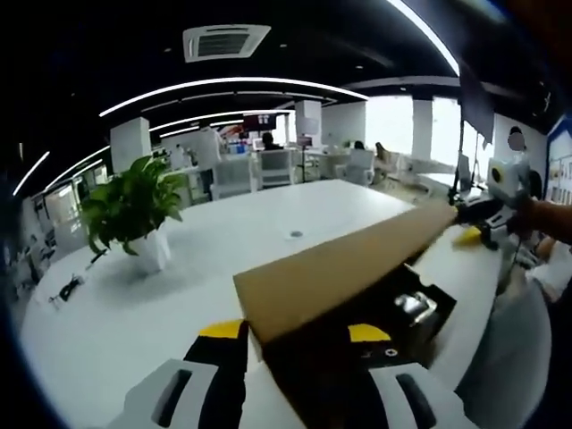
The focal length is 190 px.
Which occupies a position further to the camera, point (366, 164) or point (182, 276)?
point (366, 164)

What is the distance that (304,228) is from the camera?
2.183ft

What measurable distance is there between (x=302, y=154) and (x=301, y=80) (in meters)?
1.900

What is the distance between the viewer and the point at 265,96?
4.660 metres

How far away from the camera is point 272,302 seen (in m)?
0.111

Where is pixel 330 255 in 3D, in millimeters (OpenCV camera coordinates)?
(27, 15, 147)

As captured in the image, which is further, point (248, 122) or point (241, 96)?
point (241, 96)

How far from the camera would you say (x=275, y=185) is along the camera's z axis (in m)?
2.495

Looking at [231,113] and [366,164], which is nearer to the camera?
[366,164]

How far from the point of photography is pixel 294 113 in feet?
17.615

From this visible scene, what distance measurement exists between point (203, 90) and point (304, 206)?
464.5 cm

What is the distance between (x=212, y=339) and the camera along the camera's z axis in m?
0.084

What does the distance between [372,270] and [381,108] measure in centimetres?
551.2

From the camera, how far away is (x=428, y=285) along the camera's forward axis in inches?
10.66

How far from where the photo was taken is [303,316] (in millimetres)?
103

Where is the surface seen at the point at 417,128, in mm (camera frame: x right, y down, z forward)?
(2884, -2550, 3263)

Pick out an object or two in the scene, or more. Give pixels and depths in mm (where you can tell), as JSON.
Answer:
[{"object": "white table", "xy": [135, 314]}, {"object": "potted green plant", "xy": [135, 210], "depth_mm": 348}, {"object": "black shoe box", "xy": [429, 325], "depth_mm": 227}]
